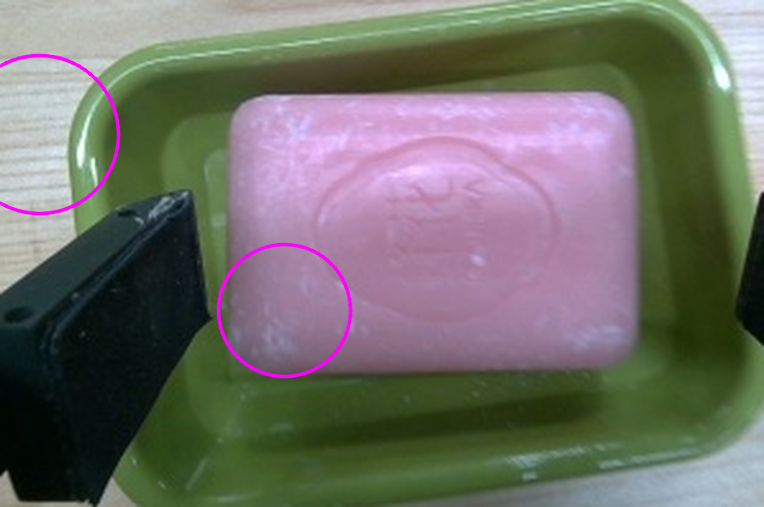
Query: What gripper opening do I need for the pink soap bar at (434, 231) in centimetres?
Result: 5.1 centimeters
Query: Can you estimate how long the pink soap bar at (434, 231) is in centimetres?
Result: 7.5 centimeters
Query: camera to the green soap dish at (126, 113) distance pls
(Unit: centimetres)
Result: 11.1 centimeters
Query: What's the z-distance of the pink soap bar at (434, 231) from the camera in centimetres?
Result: 10.0 centimeters
